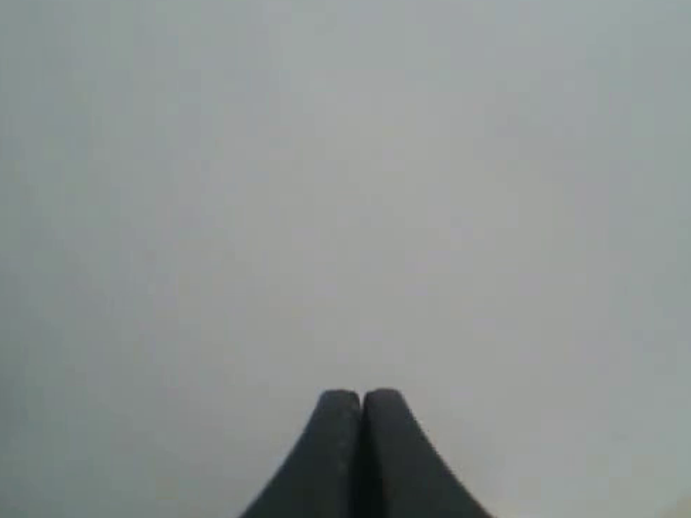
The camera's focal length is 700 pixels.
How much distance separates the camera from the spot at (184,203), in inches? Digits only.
22.2
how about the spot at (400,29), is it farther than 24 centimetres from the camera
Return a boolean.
True
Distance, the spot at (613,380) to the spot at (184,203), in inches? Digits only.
15.8
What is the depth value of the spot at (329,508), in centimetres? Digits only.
8.0
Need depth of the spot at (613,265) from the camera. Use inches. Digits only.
23.7
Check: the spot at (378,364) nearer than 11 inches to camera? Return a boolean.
False
